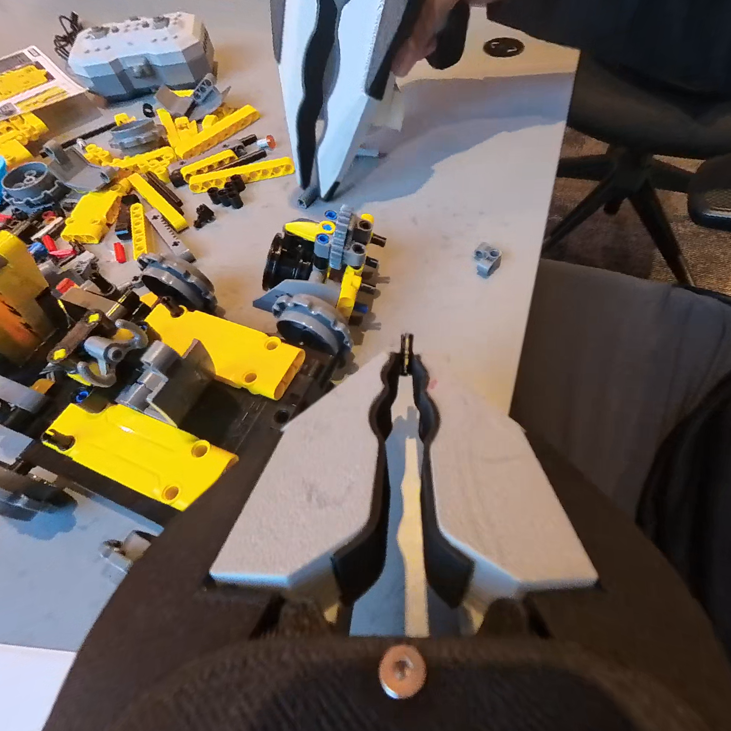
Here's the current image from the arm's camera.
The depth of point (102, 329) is 153 millimeters.
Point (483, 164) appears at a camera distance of 272 millimeters.
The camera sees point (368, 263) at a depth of 225 millimeters.
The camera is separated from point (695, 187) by 287 millimeters.
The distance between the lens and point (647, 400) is 254 millimeters.
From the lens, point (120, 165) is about 314 millimeters away.
